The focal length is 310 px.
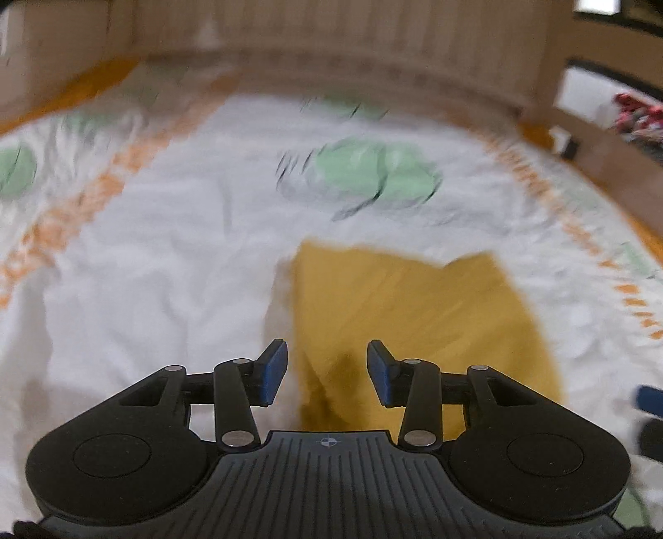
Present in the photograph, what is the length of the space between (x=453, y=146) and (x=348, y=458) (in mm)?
775

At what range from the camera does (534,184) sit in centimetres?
59.3

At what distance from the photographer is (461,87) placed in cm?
105.6

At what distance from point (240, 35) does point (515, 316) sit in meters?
1.260

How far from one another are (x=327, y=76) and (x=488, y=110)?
0.732 meters

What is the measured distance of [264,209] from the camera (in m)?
0.354

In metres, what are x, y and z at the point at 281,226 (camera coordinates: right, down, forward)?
(-0.051, -0.056, 0.332)

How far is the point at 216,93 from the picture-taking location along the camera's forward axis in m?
0.776

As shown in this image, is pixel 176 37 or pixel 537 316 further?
pixel 176 37

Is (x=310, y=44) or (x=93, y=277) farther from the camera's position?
(x=310, y=44)

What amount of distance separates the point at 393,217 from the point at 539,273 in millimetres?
205

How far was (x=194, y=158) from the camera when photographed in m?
0.443

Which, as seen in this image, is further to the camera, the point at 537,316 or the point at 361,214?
the point at 361,214

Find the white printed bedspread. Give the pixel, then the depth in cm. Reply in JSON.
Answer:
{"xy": [166, 270], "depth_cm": 24.7}

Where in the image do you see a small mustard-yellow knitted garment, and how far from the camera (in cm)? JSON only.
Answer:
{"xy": [414, 315], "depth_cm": 21.5}

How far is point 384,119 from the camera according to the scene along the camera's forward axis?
78.1 cm

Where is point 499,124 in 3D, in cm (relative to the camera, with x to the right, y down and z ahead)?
(71.3, -63.7, 102.1)

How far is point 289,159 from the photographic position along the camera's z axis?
47.8 cm

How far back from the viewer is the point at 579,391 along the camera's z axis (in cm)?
18.1
